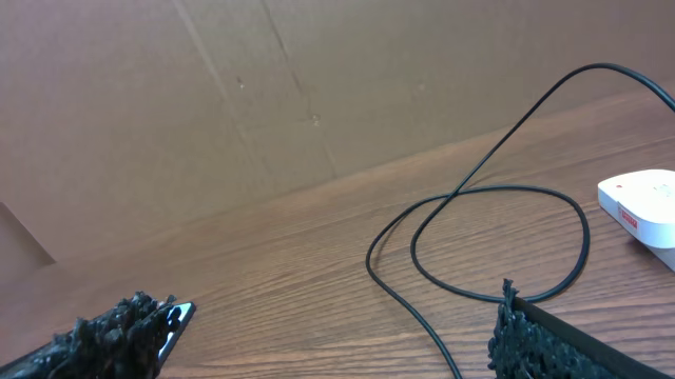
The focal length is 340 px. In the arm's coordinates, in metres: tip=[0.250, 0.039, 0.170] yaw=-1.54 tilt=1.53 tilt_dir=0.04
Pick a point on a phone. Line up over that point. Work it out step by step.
Phone: at (188, 306)
Going straight down, the gripper lands: below the image
Offset right in the image ≈ -0.286 m
Offset up in the image ≈ 0.267 m
Image right, in the arm's axes = (cos(yaw), sin(yaw)) = (cos(-1.54), sin(-1.54)) = (0.031, -1.000)
Image up, in the arm's axes = (-sin(yaw), cos(yaw)) = (1.000, 0.031)
Move = offset right × image right + offset up × image up = -0.286 × (0.031, -1.000) + 0.267 × (1.000, 0.031) = (0.258, 0.294) m
New position = tip + move = (0.250, 0.039) + (0.258, 0.294) = (0.508, 0.333) m
Length of the move = √(0.258² + 0.294²) = 0.391 m
Already lined up (within 0.02 m)? 0.391 ≥ 0.02, so no
